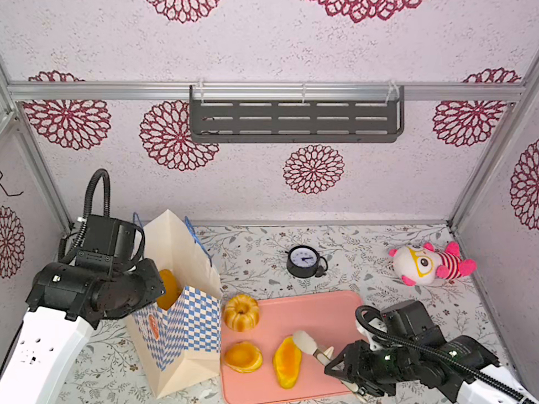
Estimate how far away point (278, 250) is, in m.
1.18
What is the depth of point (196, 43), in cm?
88.5
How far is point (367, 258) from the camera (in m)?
1.16
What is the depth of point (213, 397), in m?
0.90
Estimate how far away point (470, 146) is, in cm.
109.5
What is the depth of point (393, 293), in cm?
107.9
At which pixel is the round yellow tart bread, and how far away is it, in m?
(244, 357), 0.907 m
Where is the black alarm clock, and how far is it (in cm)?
(303, 261), 111.5 cm
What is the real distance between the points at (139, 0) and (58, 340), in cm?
71.4
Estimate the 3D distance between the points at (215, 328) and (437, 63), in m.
0.76
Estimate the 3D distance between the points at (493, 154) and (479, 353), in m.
0.74
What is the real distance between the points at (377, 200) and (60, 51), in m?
0.91
